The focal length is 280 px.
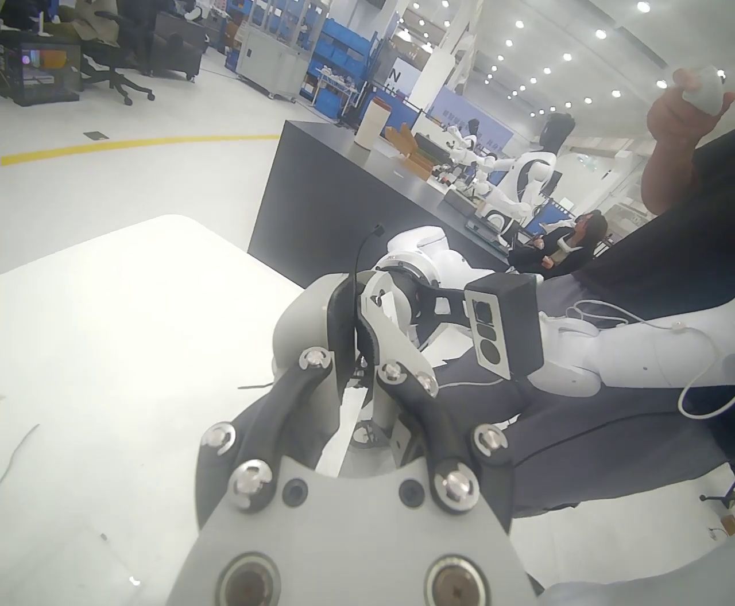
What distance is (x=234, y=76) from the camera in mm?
4663

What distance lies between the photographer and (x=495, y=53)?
5.340 meters

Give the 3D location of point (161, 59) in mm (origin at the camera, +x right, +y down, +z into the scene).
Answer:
(-2246, -2764, 2871)

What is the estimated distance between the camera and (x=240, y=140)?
2842 millimetres

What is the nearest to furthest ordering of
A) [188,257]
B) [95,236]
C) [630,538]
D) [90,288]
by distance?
1. [90,288]
2. [188,257]
3. [95,236]
4. [630,538]

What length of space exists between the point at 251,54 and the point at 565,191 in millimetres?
6924

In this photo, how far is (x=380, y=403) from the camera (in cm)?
9.3

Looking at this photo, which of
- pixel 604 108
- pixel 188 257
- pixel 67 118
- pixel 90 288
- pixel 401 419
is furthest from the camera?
pixel 604 108

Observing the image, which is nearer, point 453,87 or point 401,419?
point 401,419

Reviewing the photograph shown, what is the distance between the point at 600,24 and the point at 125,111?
748.5 centimetres

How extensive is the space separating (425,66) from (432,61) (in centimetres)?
16.6

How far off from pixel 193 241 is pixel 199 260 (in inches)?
2.53

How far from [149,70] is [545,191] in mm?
4258

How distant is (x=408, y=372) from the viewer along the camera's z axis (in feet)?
0.296

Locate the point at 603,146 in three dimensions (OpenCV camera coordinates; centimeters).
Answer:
(523.7, -332.1, 543.8)

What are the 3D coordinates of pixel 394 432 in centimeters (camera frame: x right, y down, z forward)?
(1.2, 4.3, 9.0)

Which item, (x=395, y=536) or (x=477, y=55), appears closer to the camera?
(x=395, y=536)

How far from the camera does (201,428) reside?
0.368 m

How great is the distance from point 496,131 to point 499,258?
20.472 ft

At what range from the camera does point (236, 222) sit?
72.62 inches

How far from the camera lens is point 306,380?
87 mm

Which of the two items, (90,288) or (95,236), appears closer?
(90,288)

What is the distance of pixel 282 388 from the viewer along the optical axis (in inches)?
3.32
